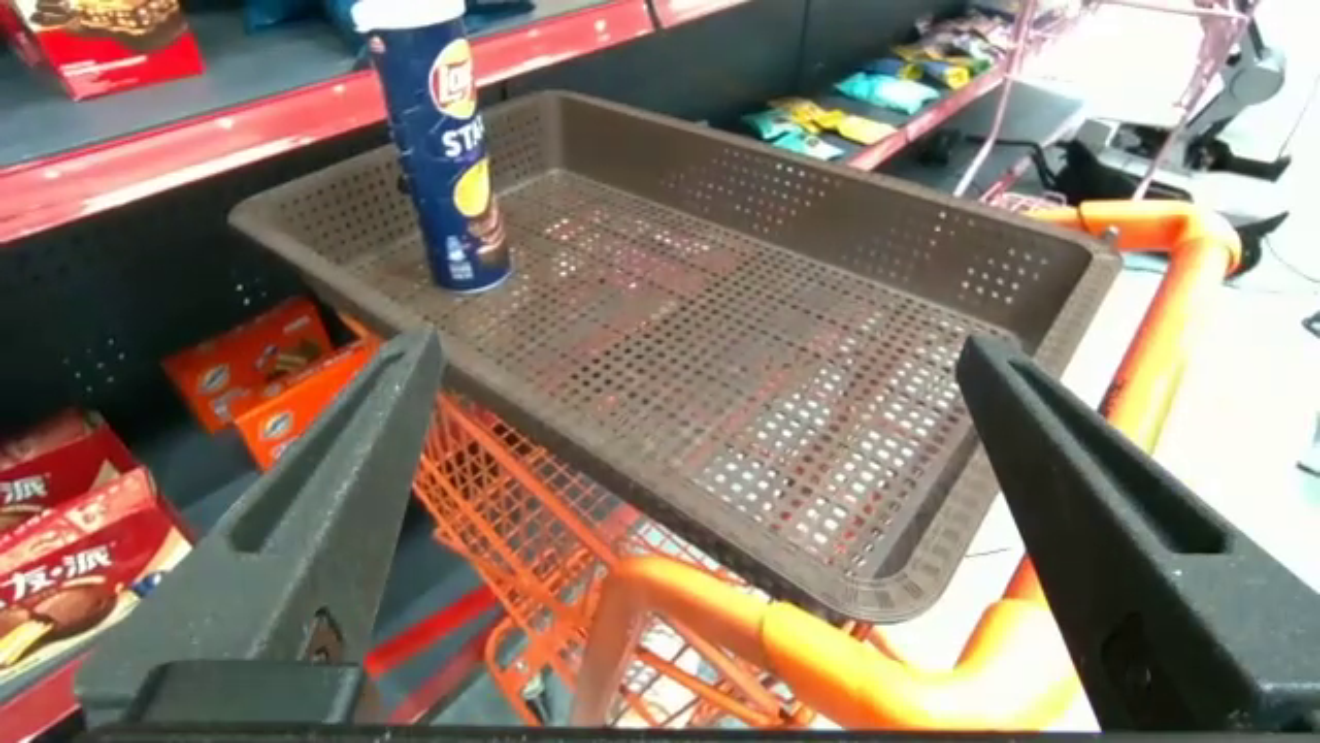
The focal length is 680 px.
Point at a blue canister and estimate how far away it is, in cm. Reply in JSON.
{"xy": [419, 48], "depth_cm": 42.0}
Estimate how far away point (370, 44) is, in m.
0.420
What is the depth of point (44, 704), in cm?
56.8
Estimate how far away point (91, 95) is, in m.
0.497
